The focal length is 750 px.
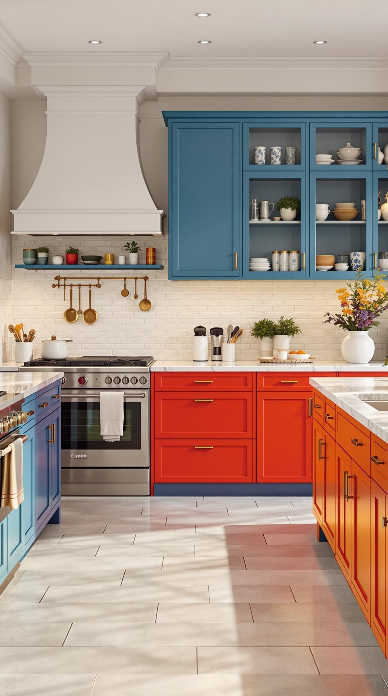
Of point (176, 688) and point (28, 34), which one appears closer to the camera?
point (176, 688)

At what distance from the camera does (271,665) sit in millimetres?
3089

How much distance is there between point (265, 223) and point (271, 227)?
0.31 metres

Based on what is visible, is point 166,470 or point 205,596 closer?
point 205,596

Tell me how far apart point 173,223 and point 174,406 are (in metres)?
1.48

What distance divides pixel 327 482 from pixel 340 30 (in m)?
3.24

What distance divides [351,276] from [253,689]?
3924mm

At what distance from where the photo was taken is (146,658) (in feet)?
10.4

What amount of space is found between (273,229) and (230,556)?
9.95 ft

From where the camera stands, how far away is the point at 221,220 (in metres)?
6.09

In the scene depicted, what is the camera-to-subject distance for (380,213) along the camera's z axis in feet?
20.4

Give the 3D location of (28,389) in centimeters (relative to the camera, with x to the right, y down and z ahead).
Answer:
(-90, 22, 410)

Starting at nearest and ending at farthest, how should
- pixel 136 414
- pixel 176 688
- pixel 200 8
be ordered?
1. pixel 176 688
2. pixel 200 8
3. pixel 136 414

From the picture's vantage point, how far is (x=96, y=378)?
5734 mm

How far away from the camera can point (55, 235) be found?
6267mm

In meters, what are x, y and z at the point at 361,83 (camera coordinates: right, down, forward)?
(1.38, -2.17, 6.06)

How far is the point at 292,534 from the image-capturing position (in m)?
4.85

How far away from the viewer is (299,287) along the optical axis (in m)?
6.50

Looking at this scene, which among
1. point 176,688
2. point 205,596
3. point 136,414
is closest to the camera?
point 176,688

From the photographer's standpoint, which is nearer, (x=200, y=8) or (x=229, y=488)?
(x=200, y=8)

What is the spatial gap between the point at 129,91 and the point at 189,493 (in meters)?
3.22

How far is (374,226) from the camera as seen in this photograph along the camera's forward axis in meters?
6.13

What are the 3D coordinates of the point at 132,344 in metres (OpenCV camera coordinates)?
(-0.53, -0.03, 6.51)
